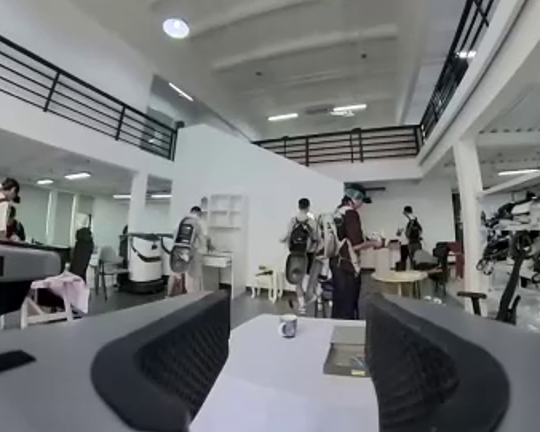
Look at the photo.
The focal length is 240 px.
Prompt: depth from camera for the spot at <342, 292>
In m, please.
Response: 2.13

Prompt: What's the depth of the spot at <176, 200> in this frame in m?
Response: 5.30

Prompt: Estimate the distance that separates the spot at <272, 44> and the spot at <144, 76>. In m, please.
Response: 3.41

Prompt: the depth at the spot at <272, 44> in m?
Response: 5.48

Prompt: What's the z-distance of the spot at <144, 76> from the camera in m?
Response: 4.79

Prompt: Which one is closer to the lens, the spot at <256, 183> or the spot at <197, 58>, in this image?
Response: spot at <256, 183>

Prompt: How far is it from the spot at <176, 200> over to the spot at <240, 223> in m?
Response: 1.73

